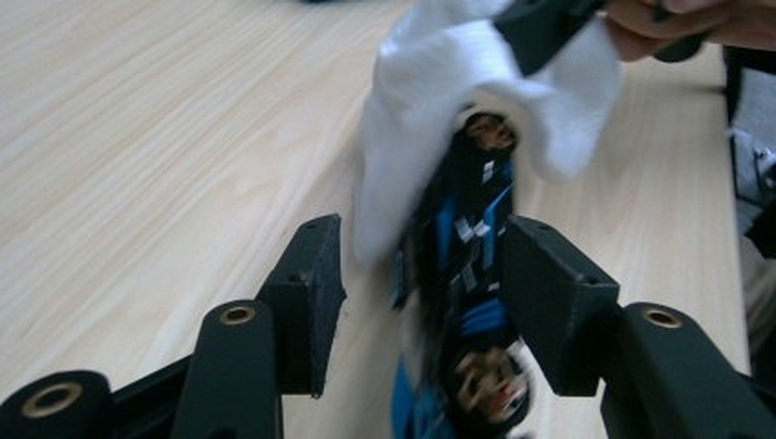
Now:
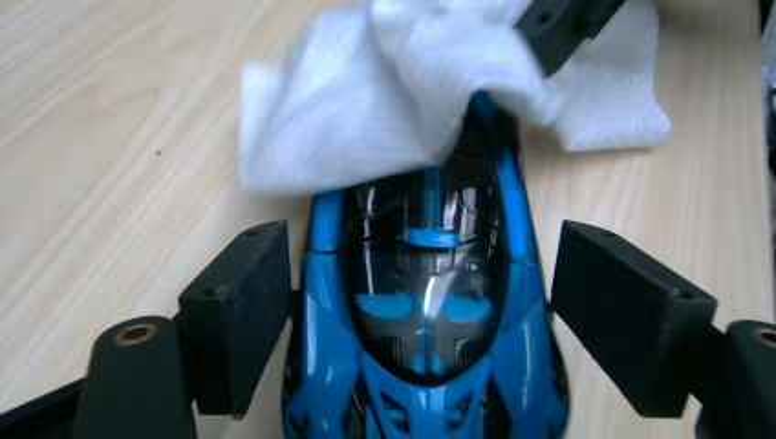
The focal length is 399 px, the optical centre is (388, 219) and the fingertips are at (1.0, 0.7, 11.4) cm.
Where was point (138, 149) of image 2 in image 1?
[268, 229]
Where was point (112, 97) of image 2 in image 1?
[246, 187]
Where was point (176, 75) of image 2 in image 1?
[290, 171]
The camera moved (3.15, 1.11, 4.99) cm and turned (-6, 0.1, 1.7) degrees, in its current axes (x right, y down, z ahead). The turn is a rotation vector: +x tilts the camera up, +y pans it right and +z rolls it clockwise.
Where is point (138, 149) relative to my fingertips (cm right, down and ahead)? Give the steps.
In image 1: (268, 229)
Lens distortion: small
Without the rotation = (268, 229) rotated by (6, -0.1, -1.7) degrees = (267, 191)
Shift in x = 267 - 138 = 129 px
Pixels from centre = 267 - 388 = -121 px
Depth = (focal length * move right - pixels from centre * move ahead) / shift = (399 * 3.15 - (-121) * 4.99) / 129 = (1256.85 - (-603.79)) / 129 = 1860.64 / 129 = 14.4 cm
Right of the camera = (x - centre x) * depth / focal length = (138 - 388) * 14.4 / 399 = -9.0 cm
Down from the camera = (y - centre y) * depth / focal length = (149 - 219) * 14.4 / 399 = -2.5 cm
From the fingertips = (right, down, depth) - fingertips = (-9.0, -2.5, 14.4) - (1.0, 0.7, 11.4) = (-10.0, -3.2, 3.0) cm
Would the fingertips close on that exact spot? no
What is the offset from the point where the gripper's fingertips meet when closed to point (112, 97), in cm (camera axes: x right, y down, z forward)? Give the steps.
In image 1: (246, 187)
Lens distortion: small
Without the rotation = (246, 187) rotated by (6, -0.1, -1.7) degrees = (242, 149)
Shift in x = 242 - 112 = 130 px
Pixels from centre = 242 - 388 = -146 px
Depth = (focal length * move right - pixels from centre * move ahead) / shift = (399 * 3.15 - (-146) * 4.99) / 130 = (1256.85 - (-728.54)) / 130 = 1985.39 / 130 = 15.3 cm
Right of the camera = (x - centre x) * depth / focal length = (112 - 388) * 15.3 / 399 = -10.6 cm
Down from the camera = (y - centre y) * depth / focal length = (97 - 219) * 15.3 / 399 = -4.7 cm
From the fingertips = (right, down, depth) - fingertips = (-10.6, -4.7, 15.3) - (1.0, 0.7, 11.4) = (-11.6, -5.4, 3.9) cm
Would the fingertips close on that exact spot? no
